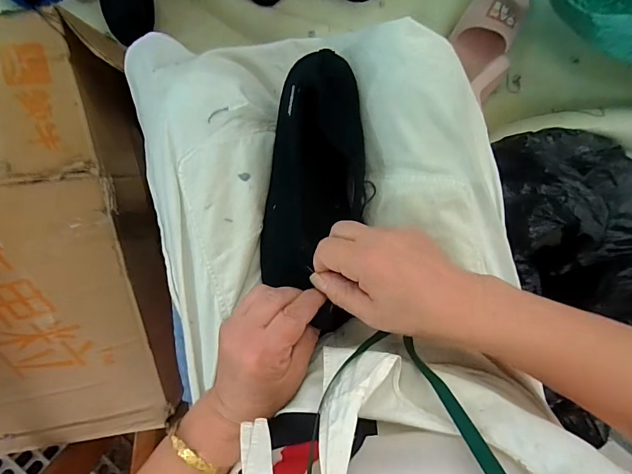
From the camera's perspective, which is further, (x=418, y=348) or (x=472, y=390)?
(x=418, y=348)

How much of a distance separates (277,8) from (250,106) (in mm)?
506

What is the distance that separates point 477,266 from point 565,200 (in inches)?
9.41

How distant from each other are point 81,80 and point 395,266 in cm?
47.6

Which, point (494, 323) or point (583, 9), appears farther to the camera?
point (583, 9)

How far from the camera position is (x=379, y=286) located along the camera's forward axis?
0.269 metres

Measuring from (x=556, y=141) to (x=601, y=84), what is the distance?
28.6cm

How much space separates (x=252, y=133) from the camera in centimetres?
34.4

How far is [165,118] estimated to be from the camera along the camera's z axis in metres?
0.332

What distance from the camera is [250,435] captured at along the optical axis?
0.235 metres

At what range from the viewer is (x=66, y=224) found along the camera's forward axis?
49.2 cm

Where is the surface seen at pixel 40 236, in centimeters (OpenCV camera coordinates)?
(-34.7, -0.1, 48.4)

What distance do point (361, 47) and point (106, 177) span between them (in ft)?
1.192

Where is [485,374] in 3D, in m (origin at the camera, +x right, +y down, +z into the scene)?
(0.138, 0.112, 0.312)

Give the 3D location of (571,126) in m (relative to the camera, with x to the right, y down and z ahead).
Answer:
(0.467, -0.202, 0.701)

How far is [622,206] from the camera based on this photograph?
2.170 feet

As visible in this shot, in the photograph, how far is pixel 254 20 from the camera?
28.97 inches

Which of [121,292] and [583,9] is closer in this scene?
[121,292]

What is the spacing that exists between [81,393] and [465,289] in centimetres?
52.8

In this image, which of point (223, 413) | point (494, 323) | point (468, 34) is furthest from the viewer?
point (468, 34)

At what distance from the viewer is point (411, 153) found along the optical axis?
0.349 metres

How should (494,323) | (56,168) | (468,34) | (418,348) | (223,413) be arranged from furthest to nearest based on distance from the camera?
(468,34) > (56,168) > (418,348) > (223,413) > (494,323)

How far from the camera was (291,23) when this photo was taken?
29.63 inches
